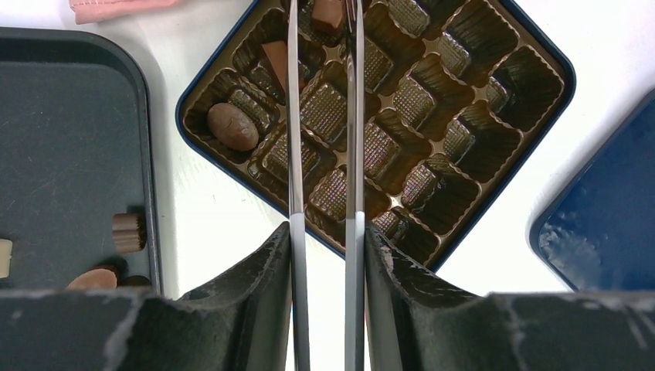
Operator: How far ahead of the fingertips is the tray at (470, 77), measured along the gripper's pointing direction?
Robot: 0.118 m from the fingertips.
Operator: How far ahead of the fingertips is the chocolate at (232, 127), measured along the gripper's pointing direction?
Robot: 0.085 m from the fingertips.
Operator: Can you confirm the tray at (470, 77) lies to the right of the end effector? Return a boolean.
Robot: true
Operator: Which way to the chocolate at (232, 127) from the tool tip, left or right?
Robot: Confirmed: left.
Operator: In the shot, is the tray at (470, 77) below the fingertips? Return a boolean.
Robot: False.
